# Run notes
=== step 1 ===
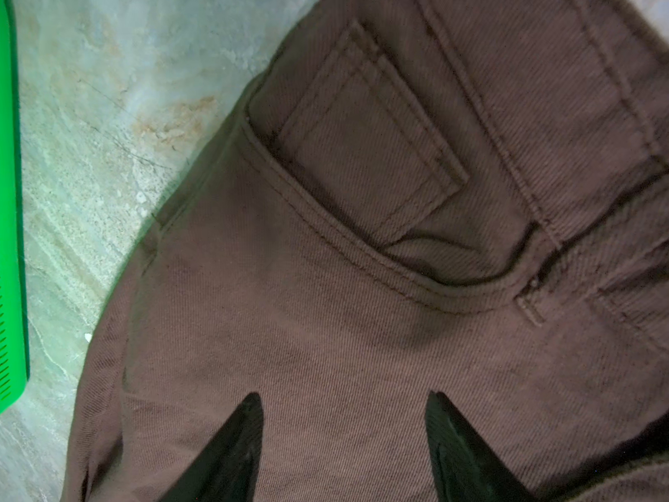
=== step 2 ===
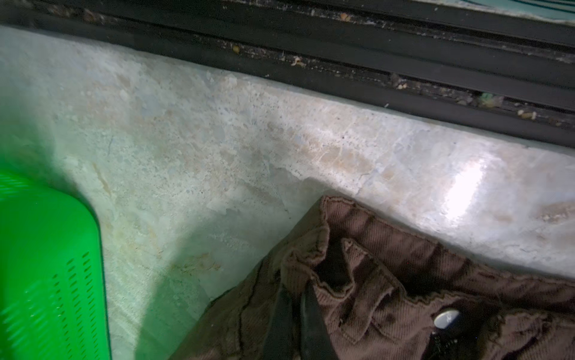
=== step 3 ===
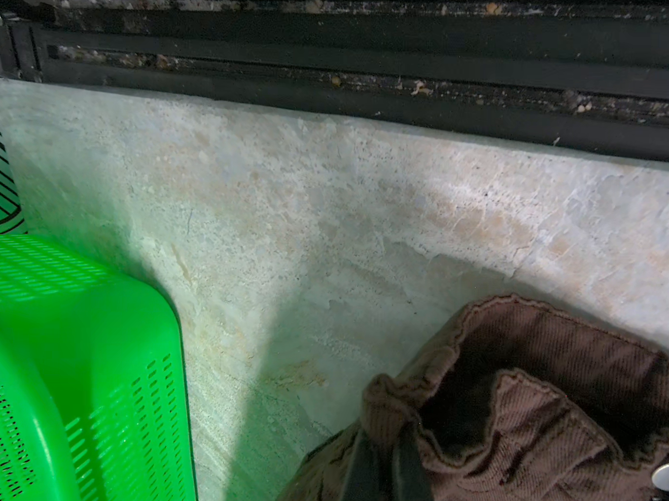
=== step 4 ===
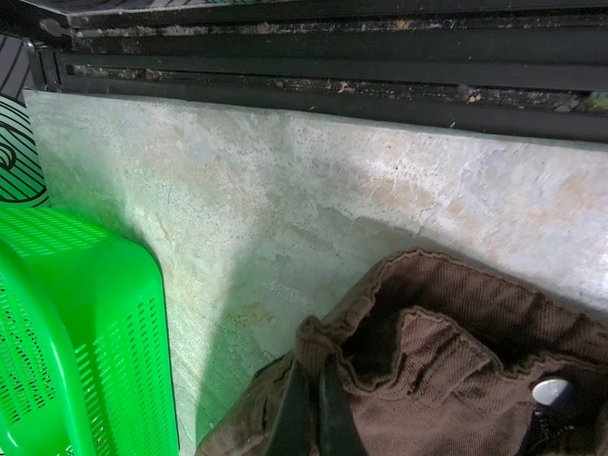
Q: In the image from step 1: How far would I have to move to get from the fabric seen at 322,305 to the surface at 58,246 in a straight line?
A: Somewhere around 18.1 centimeters.
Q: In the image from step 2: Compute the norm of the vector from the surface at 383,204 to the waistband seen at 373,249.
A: They're about 2.9 centimeters apart.
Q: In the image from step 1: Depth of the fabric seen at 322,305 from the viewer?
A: Close to 12.9 centimeters.
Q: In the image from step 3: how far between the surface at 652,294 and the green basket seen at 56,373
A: My estimate is 27.5 centimeters.
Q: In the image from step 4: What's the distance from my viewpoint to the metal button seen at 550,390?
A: Around 11.9 centimeters.
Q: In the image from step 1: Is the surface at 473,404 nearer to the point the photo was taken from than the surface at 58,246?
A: yep
